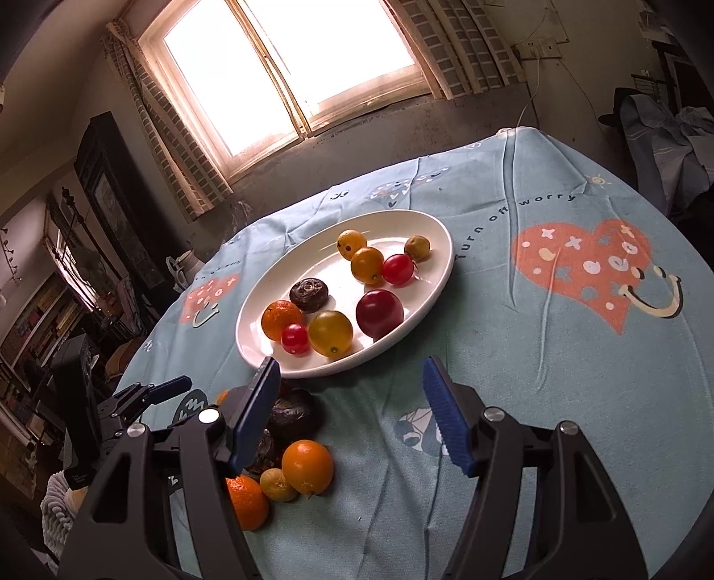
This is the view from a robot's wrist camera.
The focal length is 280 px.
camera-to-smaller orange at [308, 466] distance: 142 millimeters
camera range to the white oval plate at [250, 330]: 299 millimeters
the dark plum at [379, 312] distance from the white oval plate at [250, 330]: 168 millimeters
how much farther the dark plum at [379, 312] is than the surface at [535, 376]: 72 millimeters
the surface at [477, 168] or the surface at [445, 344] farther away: the surface at [477, 168]
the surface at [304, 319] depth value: 297 millimeters
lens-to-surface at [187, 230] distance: 1440 millimeters
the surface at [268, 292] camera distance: 359 millimeters
